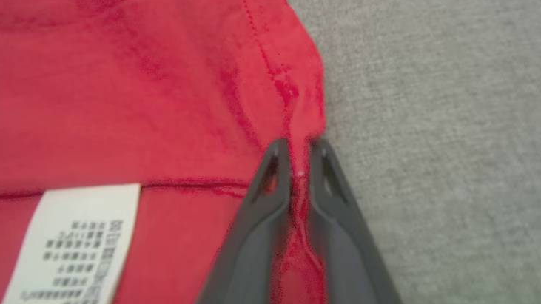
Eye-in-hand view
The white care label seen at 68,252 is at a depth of 9cm.
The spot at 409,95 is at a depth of 10cm.
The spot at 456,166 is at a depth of 9cm.
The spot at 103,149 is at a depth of 10cm.
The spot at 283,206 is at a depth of 8cm.
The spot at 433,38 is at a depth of 11cm.
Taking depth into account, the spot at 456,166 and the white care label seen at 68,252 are 10cm apart.
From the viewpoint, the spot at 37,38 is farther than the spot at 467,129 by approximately 3cm.
